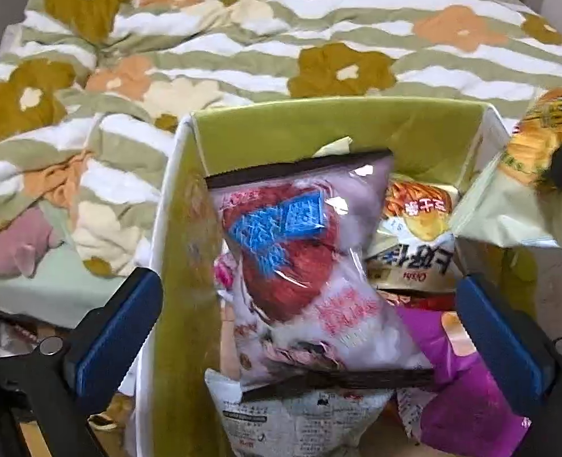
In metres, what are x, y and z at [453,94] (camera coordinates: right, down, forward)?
(0.369, -0.279, 0.640)

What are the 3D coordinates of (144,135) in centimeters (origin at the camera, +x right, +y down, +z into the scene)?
(-24.8, -15.8, 57.5)

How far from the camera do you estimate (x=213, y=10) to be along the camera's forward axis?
30.43 inches

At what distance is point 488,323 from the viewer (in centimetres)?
8.4

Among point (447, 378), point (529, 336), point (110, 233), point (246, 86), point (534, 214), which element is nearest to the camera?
point (529, 336)

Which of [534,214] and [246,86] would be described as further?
[246,86]

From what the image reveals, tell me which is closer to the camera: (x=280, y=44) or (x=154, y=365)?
(x=154, y=365)

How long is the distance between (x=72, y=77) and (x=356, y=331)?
2.880ft

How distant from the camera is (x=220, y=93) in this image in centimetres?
65.4

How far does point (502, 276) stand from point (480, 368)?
13.0 cm

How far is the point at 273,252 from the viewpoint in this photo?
0.162 meters

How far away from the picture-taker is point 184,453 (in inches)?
6.74

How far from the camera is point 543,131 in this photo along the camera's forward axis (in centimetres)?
10.7

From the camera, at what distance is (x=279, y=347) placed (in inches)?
6.22

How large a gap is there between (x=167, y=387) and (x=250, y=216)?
0.106 metres

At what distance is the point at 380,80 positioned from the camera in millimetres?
667

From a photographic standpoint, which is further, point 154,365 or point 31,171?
point 31,171

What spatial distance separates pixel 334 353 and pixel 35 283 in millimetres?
648

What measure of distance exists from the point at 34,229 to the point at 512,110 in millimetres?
1030

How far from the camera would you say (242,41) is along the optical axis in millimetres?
758

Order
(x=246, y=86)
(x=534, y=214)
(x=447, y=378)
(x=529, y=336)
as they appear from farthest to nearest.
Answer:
(x=246, y=86) > (x=447, y=378) > (x=534, y=214) > (x=529, y=336)

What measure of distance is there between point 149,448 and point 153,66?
82.7cm

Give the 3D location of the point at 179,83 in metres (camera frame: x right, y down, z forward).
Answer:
(-0.228, -0.307, 0.691)
